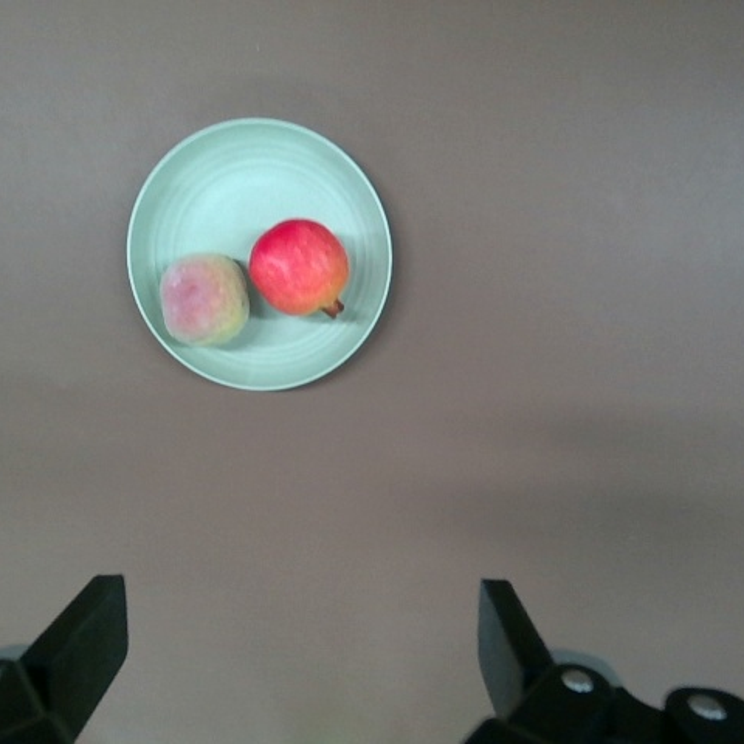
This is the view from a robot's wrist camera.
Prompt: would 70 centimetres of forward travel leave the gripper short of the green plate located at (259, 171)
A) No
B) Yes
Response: A

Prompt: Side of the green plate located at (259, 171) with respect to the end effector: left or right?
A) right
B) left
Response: B

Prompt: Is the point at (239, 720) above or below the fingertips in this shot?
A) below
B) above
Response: A

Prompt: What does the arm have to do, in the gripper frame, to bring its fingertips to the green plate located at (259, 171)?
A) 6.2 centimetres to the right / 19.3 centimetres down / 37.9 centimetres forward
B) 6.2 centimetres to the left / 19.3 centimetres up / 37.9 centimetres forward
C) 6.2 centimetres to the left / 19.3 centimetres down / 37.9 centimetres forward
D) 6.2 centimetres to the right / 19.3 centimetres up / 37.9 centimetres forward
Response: B

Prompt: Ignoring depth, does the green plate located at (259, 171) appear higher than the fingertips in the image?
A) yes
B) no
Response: A

